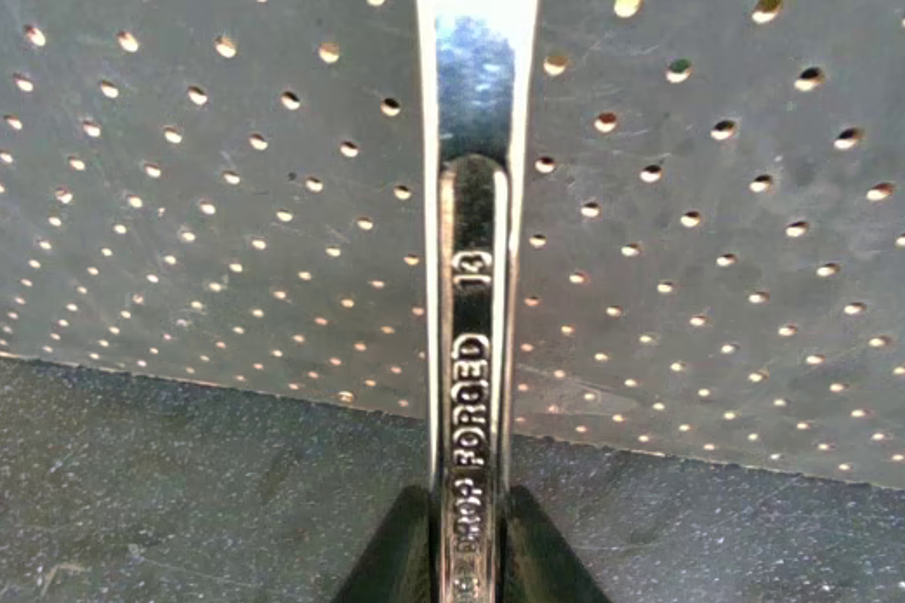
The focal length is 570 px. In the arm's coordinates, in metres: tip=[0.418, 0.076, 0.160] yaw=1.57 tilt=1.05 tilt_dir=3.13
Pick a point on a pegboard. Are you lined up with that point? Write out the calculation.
Pegboard: pixel (164, 155)
Going straight down, the gripper lands at: (452, 522)
Gap right in the image ≈ -0.090 m
Gap up in the image ≈ 0.102 m
Image right, in the arm's axes = (cos(yaw), sin(yaw)) = (cos(1.57), sin(1.57)) = (0.001, 1.000)
Image up, in the arm's axes = (-sin(yaw), cos(yaw)) = (-1.000, 0.001)
Move = gap right × image right + gap up × image up = -0.090 × (0.001, 1.000) + 0.102 × (-1.000, 0.001) = (-0.102, -0.090) m
Goal = tip + move = (0.418, 0.076) + (-0.102, -0.090) = (0.316, -0.014) m
Distance to move = √((-0.102)² + (-0.090)²) = 0.136 m
Lined up (within 0.02 m)? 0.136 ≥ 0.02, so no
